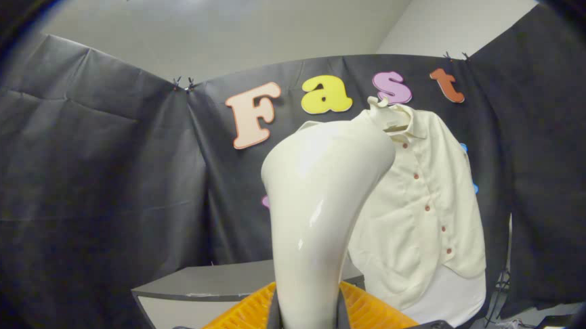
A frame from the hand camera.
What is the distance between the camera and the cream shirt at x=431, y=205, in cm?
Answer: 46.5
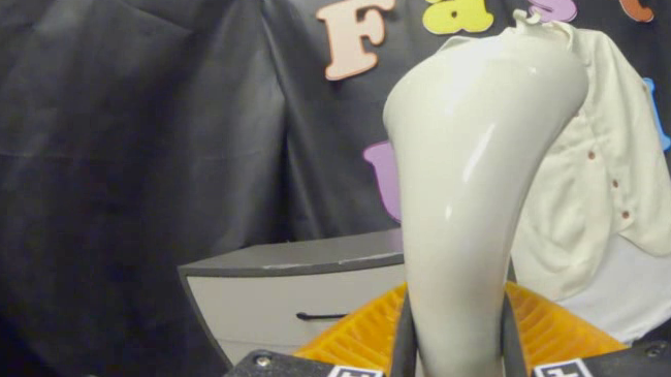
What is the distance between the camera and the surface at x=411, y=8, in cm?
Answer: 91.2
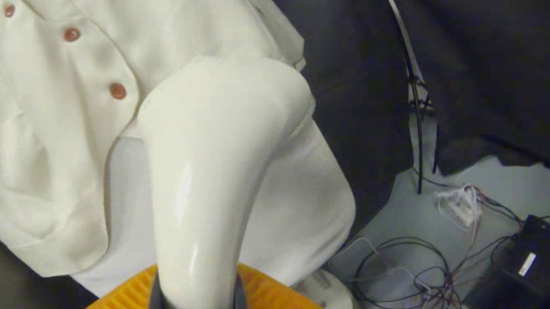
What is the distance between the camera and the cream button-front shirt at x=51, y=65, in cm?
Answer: 15.9
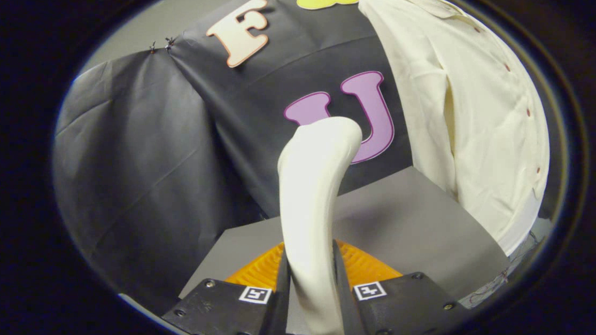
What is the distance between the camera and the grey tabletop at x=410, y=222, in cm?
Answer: 19.5
